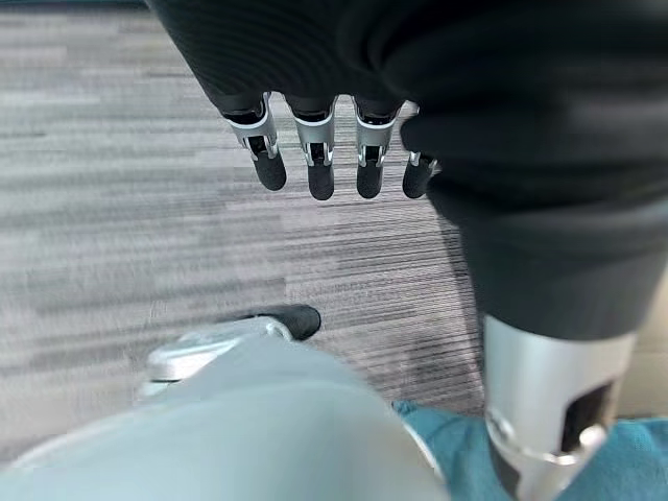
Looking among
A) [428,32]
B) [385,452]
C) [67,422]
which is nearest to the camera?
[428,32]

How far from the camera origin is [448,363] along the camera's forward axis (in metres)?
0.600

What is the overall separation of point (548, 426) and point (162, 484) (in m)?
0.124

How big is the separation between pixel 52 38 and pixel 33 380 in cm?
66.3

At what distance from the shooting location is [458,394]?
1.927 feet

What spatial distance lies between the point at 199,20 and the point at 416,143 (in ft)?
0.162

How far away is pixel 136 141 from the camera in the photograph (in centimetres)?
62.0

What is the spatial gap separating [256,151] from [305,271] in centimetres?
45.3

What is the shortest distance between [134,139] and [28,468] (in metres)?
0.639

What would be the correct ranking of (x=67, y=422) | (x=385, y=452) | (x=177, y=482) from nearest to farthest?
(x=177, y=482) < (x=385, y=452) < (x=67, y=422)

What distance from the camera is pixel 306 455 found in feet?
0.430

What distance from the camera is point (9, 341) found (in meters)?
0.513

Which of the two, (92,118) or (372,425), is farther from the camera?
(92,118)

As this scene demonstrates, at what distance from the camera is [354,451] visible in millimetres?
143

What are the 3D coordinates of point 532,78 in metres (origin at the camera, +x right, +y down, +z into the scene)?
(0.025, -0.025, 0.043)

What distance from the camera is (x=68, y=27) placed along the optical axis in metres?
0.660

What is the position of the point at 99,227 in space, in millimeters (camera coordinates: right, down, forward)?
(-422, -74, 573)

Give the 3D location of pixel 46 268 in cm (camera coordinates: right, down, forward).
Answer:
(-49.2, -0.1, 54.6)

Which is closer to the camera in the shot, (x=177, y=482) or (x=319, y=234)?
(x=177, y=482)

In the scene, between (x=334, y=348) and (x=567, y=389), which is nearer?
(x=567, y=389)

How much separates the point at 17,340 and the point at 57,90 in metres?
0.470

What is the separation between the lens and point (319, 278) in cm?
60.5

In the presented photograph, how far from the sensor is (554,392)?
0.224ft
